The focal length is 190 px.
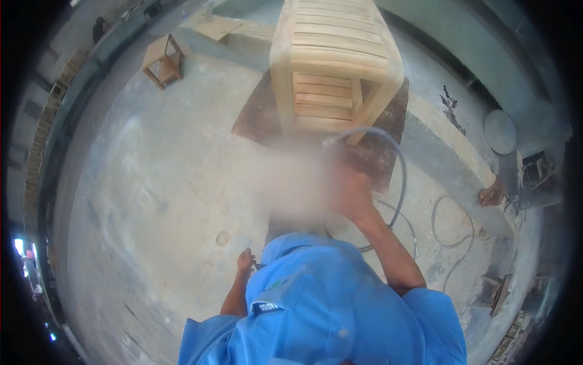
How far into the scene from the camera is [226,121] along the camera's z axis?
1.473 meters

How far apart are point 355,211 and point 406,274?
0.171m

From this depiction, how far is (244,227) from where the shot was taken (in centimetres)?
134.4

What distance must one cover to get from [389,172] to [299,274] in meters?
0.629

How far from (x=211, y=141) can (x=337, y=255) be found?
55.30 inches

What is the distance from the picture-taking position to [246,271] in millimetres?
552

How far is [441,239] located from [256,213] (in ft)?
5.457

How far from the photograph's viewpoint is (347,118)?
0.637 meters

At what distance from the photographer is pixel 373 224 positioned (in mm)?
314

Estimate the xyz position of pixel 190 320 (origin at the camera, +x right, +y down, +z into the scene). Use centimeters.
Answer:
(-21.8, 29.0, 26.9)

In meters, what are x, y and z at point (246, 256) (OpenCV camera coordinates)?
(-0.171, 0.265, 0.627)

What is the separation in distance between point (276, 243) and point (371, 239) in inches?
13.02

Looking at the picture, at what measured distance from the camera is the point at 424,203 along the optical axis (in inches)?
53.03

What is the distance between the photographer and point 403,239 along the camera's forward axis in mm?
1311

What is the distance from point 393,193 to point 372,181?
748 mm

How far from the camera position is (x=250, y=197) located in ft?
4.503

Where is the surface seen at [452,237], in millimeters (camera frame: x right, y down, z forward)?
(1531, 519, 1248)

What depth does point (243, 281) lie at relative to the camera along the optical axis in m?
0.492
